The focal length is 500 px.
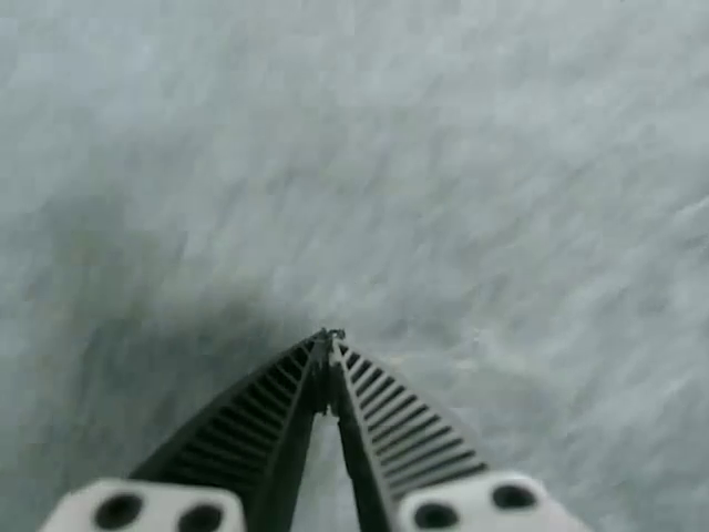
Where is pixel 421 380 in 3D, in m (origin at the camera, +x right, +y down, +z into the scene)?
(0.022, 0.037, 0.162)

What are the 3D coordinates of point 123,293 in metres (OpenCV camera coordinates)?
(-0.085, 0.010, 0.185)

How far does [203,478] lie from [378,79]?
0.628 feet

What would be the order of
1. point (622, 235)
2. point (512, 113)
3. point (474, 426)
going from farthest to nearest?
point (512, 113), point (622, 235), point (474, 426)

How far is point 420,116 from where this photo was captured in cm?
21.4

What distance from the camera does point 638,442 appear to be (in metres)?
0.152

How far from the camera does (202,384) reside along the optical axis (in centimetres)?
16.8

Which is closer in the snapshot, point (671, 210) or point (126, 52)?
point (671, 210)

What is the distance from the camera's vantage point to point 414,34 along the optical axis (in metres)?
0.242

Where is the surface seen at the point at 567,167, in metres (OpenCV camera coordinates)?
(0.084, -0.039, 0.199)

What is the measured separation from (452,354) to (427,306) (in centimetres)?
1.8

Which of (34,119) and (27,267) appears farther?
(34,119)

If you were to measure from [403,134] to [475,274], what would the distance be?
0.070 meters

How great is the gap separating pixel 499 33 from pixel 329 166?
0.112 m

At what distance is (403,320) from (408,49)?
138 mm

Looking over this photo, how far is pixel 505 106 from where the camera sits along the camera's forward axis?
0.215 m

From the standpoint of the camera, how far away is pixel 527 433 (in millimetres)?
154

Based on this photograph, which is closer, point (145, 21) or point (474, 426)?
point (474, 426)

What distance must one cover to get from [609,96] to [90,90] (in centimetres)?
23.1

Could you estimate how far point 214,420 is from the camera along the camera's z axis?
3.83 inches

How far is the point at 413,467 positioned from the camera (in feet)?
0.274

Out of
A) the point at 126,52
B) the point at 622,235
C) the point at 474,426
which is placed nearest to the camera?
the point at 474,426

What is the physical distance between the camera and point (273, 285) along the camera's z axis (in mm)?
179
